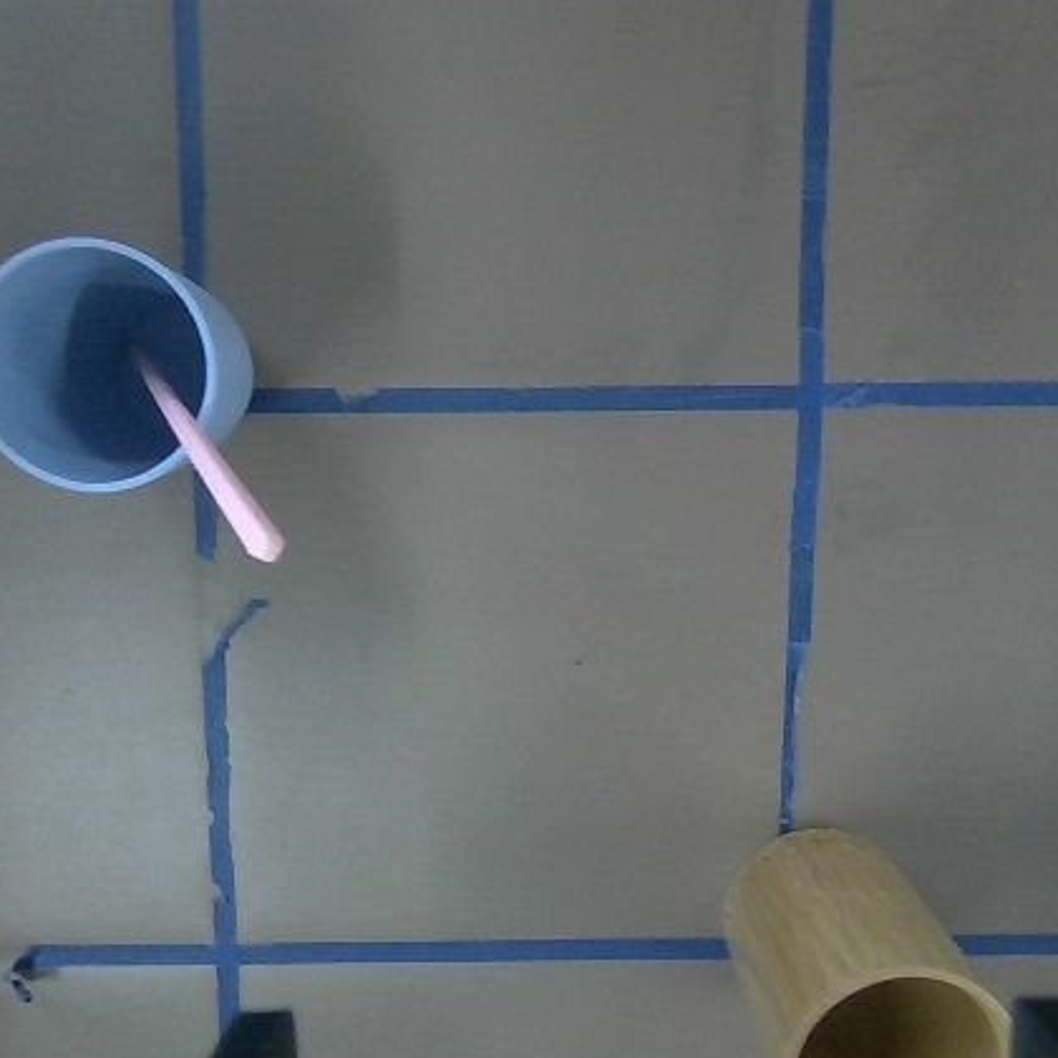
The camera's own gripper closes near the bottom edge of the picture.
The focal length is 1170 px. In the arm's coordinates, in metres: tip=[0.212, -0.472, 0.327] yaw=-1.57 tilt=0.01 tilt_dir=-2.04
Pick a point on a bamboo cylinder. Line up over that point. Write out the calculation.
Bamboo cylinder: pixel (882, 1034)
Going straight down, the gripper lands at: (582, 651)
Gap right in the image ≈ 0.114 m
Gap up in the image ≈ -0.147 m
Image right, in the arm's axes = (cos(yaw), sin(yaw)) = (cos(-1.57), sin(-1.57)) = (0.001, -1.000)
Image up, in the arm's axes = (-sin(yaw), cos(yaw)) = (1.000, 0.001)
Move = gap right × image right + gap up × image up = 0.114 × (0.001, -1.000) + (-0.147) × (1.000, 0.001) = (-0.147, -0.114) m
Goal = tip + move = (0.212, -0.472) + (-0.147, -0.114) = (0.065, -0.586) m
Distance to move = √((-0.147)² + (-0.114)²) = 0.186 m
Lined up before moving (within 0.02 m)? 0.186 ≥ 0.02, so no
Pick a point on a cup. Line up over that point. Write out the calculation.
Cup: pixel (59, 321)
Going straight down, the gripper lands at: (582, 651)
Gap right in the image ≈ -0.184 m
Gap up in the image ≈ 0.132 m
Image right, in the arm's axes = (cos(yaw), sin(yaw)) = (cos(-1.57), sin(-1.57)) = (0.001, -1.000)
Image up, in the arm's axes = (-sin(yaw), cos(yaw)) = (1.000, 0.001)
Move = gap right × image right + gap up × image up = -0.184 × (0.001, -1.000) + 0.132 × (1.000, 0.001) = (0.132, 0.184) m
Goal = tip + move = (0.212, -0.472) + (0.132, 0.184) = (0.344, -0.288) m
Distance to move = √(0.132² + 0.184²) = 0.226 m
Lined up before moving (within 0.02 m)? 0.226 ≥ 0.02, so no
